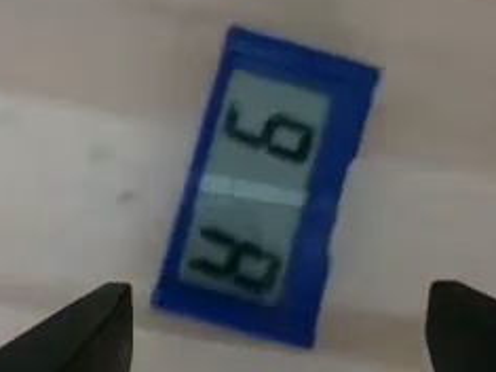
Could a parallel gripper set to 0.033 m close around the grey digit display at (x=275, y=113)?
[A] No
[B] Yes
B

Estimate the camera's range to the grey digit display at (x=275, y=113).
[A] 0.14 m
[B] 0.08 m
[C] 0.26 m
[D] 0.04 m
A

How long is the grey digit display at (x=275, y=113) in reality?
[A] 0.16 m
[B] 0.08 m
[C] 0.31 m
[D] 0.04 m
D

